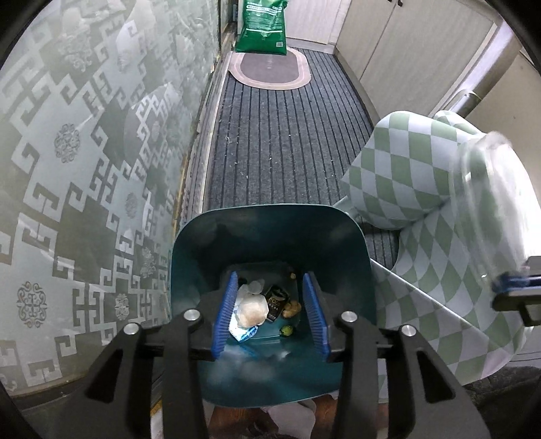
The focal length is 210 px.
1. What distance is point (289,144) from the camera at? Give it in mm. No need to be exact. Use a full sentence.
From where the picture was taken, point (289,144) is about 615 mm away.
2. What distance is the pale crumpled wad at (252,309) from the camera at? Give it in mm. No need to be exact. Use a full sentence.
From where the picture was taken, the pale crumpled wad at (252,309) is about 411 mm away.
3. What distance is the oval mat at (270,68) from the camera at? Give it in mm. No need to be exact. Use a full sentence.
From where the picture was taken, the oval mat at (270,68) is about 760 mm away.
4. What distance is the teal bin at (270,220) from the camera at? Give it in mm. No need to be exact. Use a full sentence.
From where the picture was taken, the teal bin at (270,220) is about 254 mm away.
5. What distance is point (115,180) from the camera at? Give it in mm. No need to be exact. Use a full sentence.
From where the picture was taken, point (115,180) is about 158 mm away.
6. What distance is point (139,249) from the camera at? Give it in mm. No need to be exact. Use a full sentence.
From where the picture was taken, point (139,249) is about 215 mm away.
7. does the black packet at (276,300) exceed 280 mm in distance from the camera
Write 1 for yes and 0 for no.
1
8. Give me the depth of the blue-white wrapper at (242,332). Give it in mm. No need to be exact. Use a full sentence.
From the viewpoint of this photo, the blue-white wrapper at (242,332) is 406 mm away.
